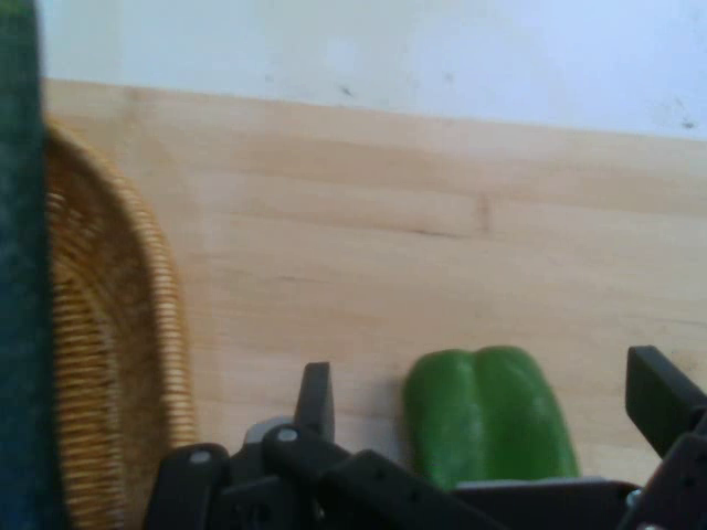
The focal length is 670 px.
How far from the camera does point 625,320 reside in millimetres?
325

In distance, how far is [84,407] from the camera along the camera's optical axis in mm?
290

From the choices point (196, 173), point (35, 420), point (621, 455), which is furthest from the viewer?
point (196, 173)

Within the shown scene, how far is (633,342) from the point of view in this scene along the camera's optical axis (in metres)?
0.32

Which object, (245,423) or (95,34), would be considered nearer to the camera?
(245,423)

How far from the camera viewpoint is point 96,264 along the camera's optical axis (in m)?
0.29

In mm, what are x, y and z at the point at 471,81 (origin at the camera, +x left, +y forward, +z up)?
(-66, 378, 103)

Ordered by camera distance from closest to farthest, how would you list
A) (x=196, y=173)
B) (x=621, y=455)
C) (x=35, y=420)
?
(x=35, y=420) < (x=621, y=455) < (x=196, y=173)

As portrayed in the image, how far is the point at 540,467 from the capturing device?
0.807 feet

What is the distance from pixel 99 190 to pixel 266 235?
9.0 centimetres

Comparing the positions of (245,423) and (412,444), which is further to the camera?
(245,423)

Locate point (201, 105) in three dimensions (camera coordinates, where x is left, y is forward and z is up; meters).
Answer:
(0.082, 0.360, 0.085)

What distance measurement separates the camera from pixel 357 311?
0.32 meters

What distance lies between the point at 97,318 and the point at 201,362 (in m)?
0.05

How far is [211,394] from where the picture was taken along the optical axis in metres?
0.31

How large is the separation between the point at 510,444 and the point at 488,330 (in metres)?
0.08

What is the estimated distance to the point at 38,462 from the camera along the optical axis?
23.3 centimetres

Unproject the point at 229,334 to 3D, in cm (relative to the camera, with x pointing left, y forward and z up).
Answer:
(5.9, 31.8, -3.3)

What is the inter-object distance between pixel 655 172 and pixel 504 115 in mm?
84

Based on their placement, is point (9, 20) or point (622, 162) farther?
point (622, 162)

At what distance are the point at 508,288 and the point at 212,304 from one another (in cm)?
14.5

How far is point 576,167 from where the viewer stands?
1.160ft

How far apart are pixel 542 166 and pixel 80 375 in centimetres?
24.8
